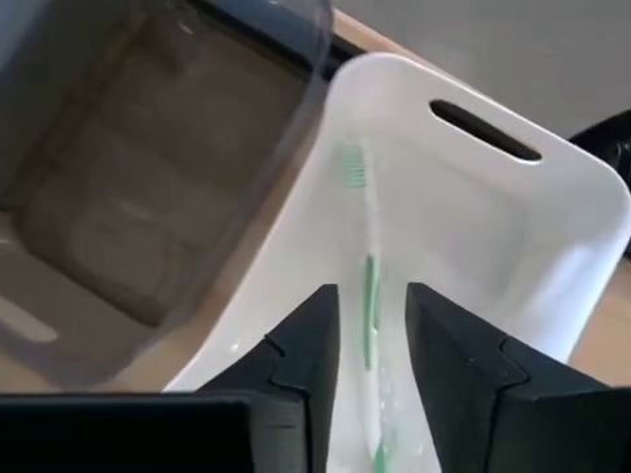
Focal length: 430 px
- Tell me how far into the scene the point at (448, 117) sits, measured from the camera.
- Depth: 203 mm.
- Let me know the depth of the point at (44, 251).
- The camera is 262 mm from the point at (44, 251).
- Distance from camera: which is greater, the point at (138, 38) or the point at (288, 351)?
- the point at (138, 38)
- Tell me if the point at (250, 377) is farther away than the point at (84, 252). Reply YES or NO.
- NO
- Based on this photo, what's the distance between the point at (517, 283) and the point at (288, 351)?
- They're about 205 mm apart.
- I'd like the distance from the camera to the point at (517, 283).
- Looks like 236 mm.
